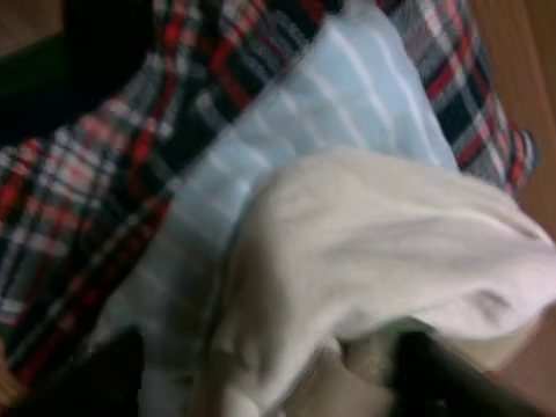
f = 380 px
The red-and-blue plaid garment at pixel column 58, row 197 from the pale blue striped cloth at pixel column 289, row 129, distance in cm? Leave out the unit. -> 9.1
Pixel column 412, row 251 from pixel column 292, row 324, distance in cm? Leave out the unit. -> 4.2
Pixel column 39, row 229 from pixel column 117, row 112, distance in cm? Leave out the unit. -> 5.3
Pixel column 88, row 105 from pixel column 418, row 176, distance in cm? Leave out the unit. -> 12.4
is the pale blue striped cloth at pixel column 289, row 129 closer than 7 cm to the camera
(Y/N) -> N.
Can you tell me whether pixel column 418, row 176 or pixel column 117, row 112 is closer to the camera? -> pixel column 418, row 176
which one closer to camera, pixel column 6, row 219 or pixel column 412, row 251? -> pixel column 412, row 251
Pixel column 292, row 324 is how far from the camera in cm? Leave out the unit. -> 9.1
